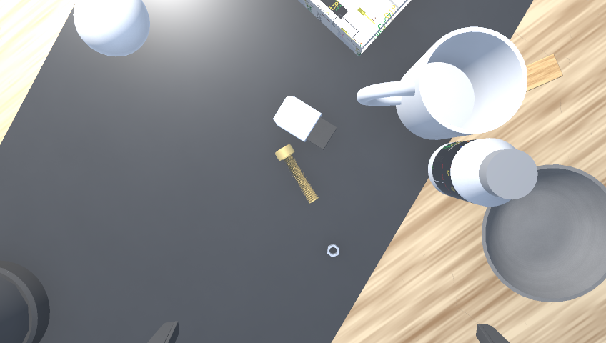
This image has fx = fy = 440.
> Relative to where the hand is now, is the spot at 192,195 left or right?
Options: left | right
left
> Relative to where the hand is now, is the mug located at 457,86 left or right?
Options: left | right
right
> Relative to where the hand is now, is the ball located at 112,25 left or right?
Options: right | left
left
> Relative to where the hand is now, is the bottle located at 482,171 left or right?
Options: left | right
right
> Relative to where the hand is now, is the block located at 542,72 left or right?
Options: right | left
right
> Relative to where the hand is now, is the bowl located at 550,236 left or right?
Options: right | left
right
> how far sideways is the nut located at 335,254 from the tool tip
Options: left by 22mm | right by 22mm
right by 22mm
